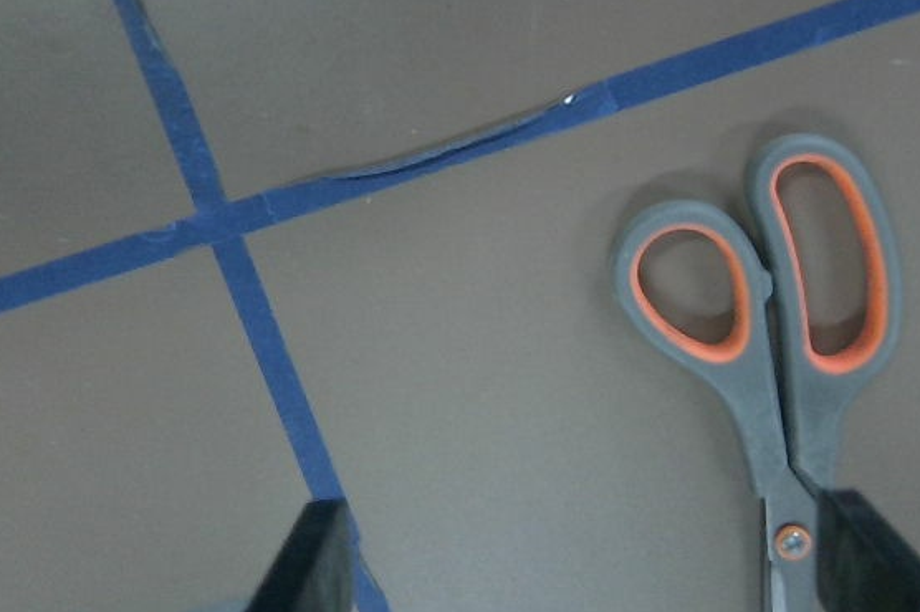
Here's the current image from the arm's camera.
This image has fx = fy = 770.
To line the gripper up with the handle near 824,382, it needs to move 7.6 cm to the right.
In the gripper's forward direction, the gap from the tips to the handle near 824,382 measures 6.6 cm.
